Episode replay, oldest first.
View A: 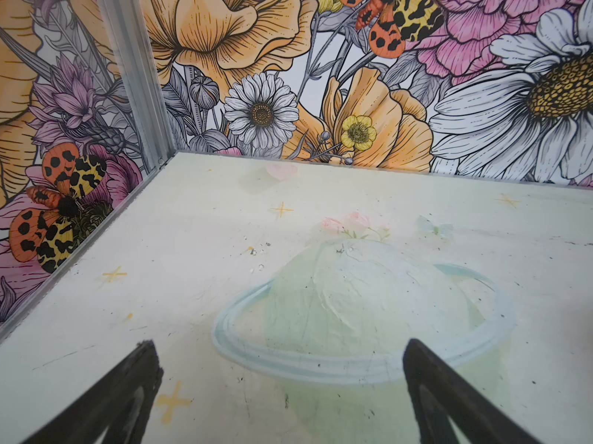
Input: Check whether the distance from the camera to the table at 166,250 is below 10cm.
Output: nope
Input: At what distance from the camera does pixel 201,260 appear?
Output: Looks like 26.5cm.
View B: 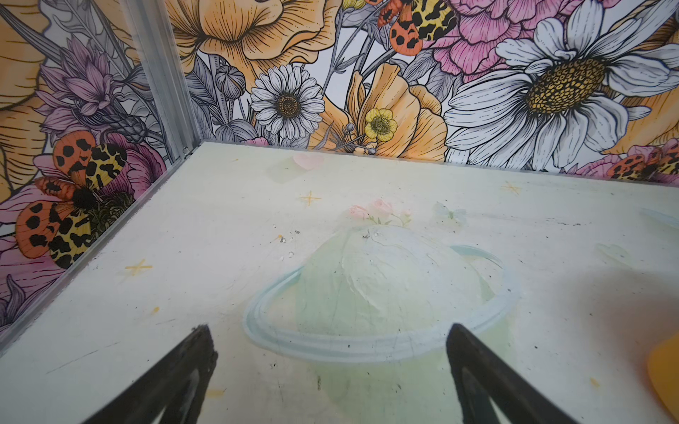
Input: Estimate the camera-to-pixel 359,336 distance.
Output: It's about 20.0cm away.
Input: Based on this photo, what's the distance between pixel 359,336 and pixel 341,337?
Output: roughly 1.6cm
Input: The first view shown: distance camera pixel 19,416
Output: I'd estimate 15.9cm.
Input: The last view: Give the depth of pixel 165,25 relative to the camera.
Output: Somewhere near 35.6cm.
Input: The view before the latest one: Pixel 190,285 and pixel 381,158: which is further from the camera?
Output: Pixel 381,158 is the more distant one.
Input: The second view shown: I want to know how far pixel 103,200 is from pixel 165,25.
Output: Approximately 25.5cm.
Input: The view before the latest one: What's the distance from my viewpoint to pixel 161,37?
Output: Pixel 161,37 sits about 36.7cm away.
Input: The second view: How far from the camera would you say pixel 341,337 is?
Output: Roughly 19.8cm.
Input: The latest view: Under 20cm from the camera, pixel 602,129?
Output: nope
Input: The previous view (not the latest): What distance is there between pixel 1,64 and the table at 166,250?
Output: About 22.2cm apart.
